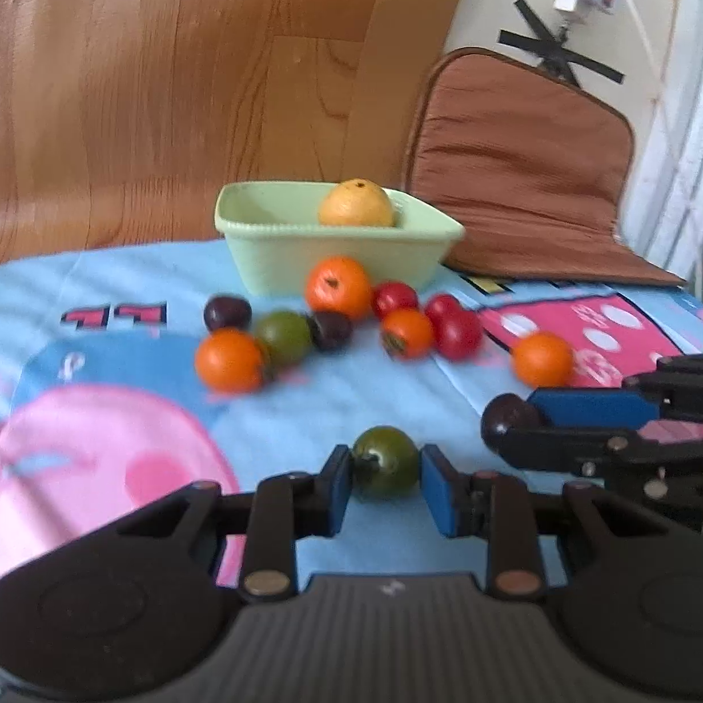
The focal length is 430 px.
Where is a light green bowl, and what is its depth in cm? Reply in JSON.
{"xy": [272, 231], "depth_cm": 23.1}
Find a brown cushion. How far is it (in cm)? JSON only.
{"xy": [516, 153], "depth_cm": 45.2}
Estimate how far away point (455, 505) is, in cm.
10.6
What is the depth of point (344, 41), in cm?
31.9
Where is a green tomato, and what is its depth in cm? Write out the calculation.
Location: (386, 457)
Endpoints: (383, 426), (388, 496)
Size in the image = √((388 − 383)² + (496 − 426)²) = 70 px
Physical size ≈ 2.6 cm
Distance from the camera = focal length × physical size ÷ size in the image = 430 × 2.6 ÷ 70 = 16.0 cm
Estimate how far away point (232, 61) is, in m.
0.296
